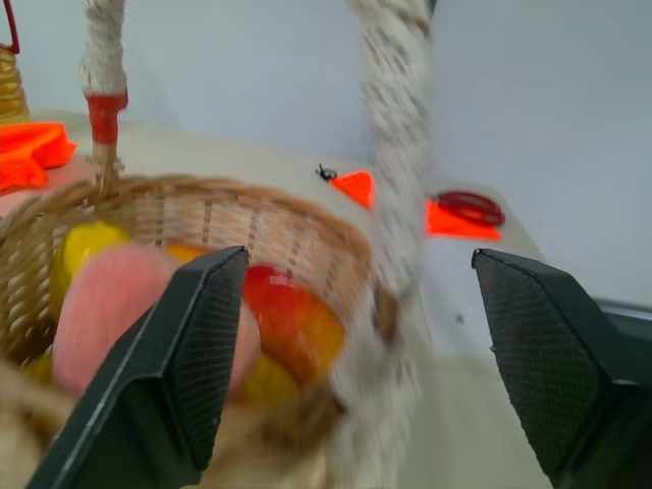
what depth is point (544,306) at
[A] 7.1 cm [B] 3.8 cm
[A]
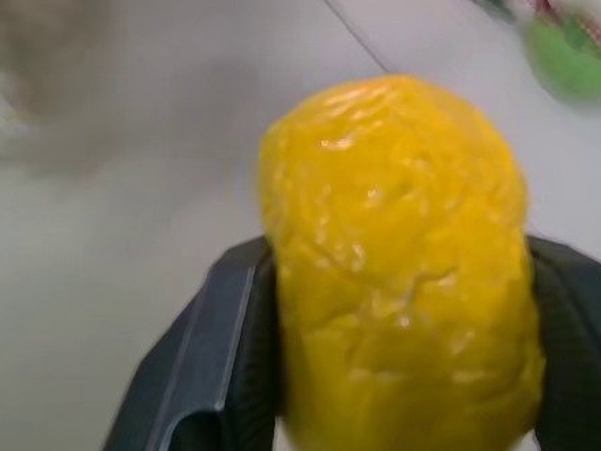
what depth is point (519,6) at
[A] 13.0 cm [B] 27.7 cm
[B]
